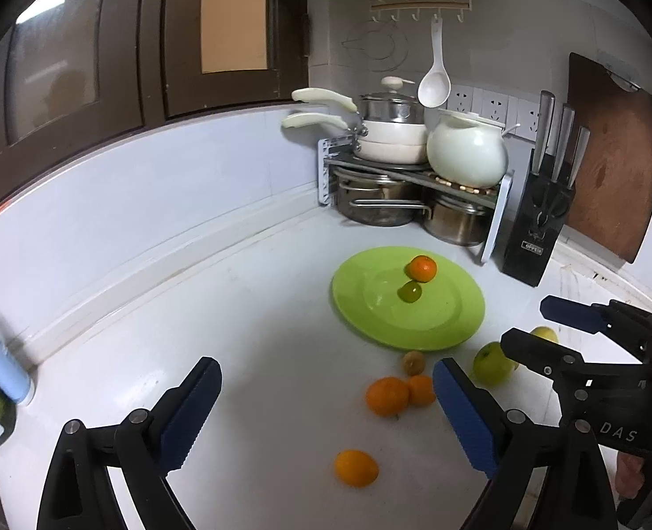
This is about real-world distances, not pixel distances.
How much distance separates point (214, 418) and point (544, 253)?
54.5 cm

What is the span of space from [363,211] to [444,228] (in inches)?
6.66

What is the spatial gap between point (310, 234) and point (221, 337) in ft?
0.937

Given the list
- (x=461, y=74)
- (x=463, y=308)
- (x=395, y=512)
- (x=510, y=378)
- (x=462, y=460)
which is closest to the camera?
(x=395, y=512)

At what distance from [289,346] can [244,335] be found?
62 millimetres

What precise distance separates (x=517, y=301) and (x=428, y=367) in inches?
8.92

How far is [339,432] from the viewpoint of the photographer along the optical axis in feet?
0.729

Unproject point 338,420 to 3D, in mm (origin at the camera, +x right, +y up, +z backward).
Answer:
(12, -149, -232)

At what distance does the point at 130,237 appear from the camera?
1.176ft

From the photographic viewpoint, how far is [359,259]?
0.432 metres

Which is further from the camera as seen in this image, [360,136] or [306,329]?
[360,136]

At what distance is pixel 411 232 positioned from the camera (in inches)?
21.70

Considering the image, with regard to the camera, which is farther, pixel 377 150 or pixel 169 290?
pixel 377 150

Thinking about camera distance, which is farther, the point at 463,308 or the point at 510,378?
the point at 463,308

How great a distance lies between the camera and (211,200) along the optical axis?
457 millimetres

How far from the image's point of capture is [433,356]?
290 mm

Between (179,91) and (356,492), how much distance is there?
0.623 meters

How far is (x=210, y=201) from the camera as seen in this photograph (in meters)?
0.458

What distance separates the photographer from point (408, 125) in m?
0.469

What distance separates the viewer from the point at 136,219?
1.173ft

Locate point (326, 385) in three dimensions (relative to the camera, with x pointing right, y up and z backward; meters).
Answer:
(0.001, -0.127, -0.267)

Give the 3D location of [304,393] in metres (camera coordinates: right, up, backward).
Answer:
(-0.022, -0.132, -0.259)

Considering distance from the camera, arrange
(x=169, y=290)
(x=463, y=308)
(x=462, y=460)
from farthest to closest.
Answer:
1. (x=169, y=290)
2. (x=463, y=308)
3. (x=462, y=460)
